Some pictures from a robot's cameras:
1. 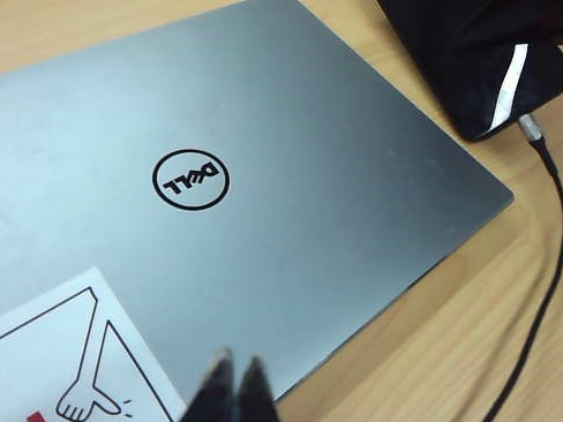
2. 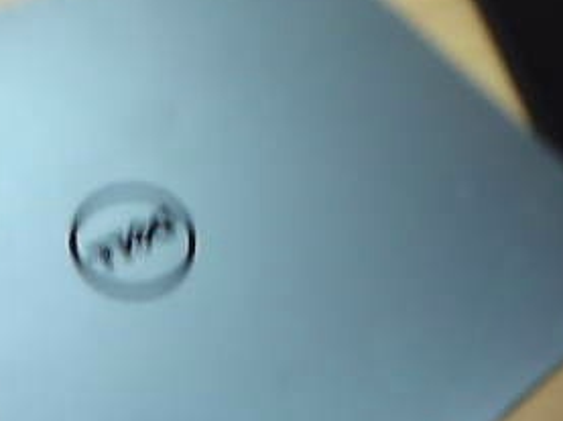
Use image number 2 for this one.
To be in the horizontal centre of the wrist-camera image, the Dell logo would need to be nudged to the right.
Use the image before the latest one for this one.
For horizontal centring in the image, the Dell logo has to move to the right.
